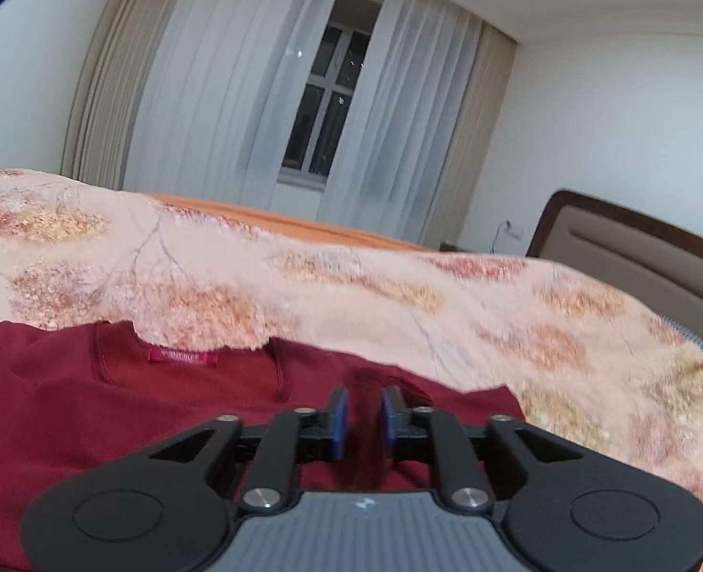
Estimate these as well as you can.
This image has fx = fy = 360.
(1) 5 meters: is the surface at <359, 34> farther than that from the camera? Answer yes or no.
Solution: no
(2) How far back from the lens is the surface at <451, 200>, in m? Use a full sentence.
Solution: The distance between the camera and the surface at <451, 200> comes out to 2.74 meters.
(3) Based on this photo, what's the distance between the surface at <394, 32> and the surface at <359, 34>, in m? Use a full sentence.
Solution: The distance from the surface at <394, 32> to the surface at <359, 34> is 0.75 meters.
